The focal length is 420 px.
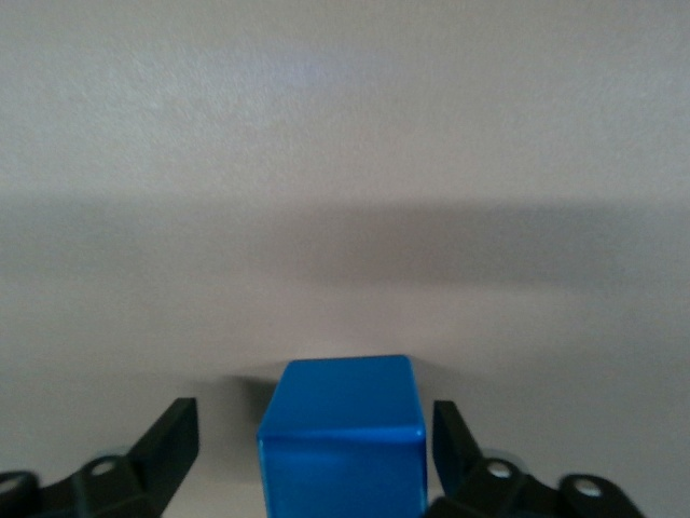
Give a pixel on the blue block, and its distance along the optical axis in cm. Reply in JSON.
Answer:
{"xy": [340, 437], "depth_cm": 12.0}

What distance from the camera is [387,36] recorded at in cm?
14.0

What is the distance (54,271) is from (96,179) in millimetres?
42

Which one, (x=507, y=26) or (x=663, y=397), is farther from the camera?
(x=663, y=397)

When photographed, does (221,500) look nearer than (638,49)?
No

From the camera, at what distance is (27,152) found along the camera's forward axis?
154 mm

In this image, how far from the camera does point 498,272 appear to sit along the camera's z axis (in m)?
0.156

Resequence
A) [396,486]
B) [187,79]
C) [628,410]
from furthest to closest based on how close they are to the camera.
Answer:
[628,410], [187,79], [396,486]

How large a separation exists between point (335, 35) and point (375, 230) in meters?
0.068

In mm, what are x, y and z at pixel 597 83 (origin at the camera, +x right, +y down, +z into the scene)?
(85, -60, 141)

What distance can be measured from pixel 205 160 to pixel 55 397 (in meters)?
0.122

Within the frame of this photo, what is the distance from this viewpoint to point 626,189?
5.82 inches

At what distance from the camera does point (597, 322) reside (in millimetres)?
159

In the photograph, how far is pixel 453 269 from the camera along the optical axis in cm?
15.7

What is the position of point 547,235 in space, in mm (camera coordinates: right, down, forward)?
(73, -9, 153)

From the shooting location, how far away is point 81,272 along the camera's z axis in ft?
0.535

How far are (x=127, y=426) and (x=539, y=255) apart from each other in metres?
0.182

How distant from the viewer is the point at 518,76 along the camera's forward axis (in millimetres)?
141
